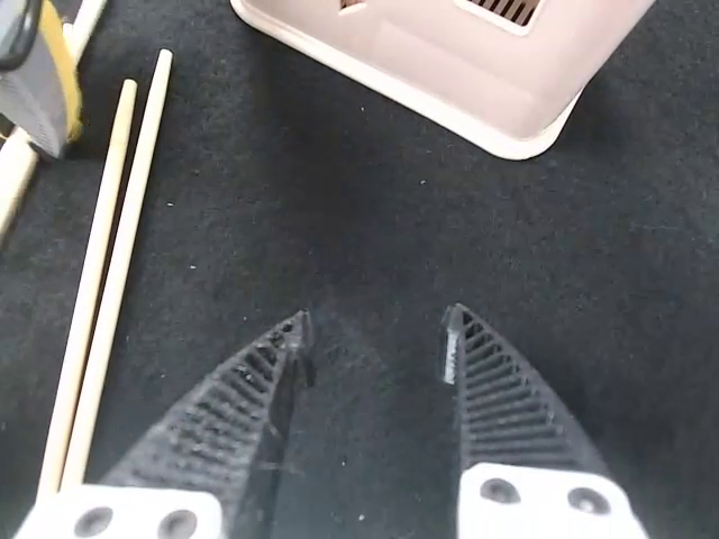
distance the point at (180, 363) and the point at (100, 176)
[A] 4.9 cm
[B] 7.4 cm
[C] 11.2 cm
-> B
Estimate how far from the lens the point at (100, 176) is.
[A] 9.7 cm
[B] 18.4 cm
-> B
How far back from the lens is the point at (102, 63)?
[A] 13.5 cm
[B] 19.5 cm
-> B
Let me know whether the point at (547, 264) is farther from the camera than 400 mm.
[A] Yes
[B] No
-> B
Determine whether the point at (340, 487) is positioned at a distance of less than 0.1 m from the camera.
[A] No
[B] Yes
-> A
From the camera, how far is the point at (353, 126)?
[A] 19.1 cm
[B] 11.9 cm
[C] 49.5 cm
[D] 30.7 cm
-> A
